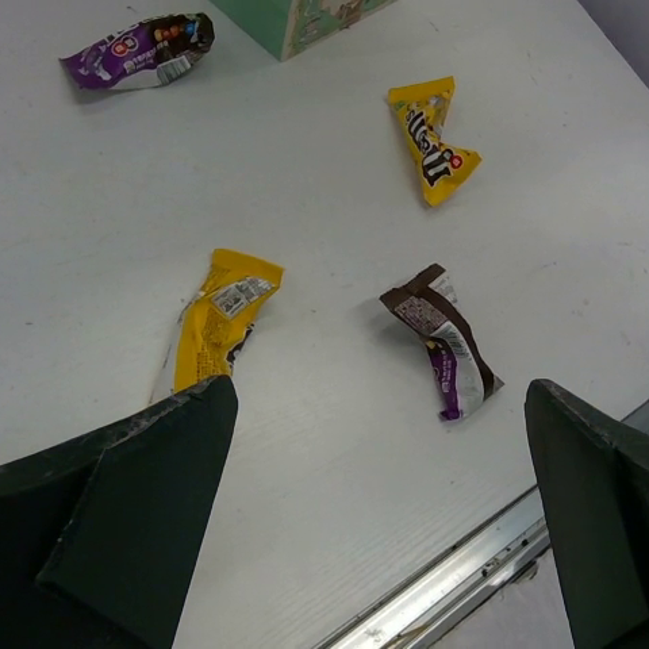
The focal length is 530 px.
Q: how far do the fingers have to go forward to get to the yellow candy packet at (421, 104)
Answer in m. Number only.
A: 0.400
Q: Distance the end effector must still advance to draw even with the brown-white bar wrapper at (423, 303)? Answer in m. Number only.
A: 0.186
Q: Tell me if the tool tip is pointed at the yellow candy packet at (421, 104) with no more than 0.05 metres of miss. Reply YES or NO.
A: NO
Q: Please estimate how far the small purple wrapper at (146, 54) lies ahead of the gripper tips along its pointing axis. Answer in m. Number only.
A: 0.353
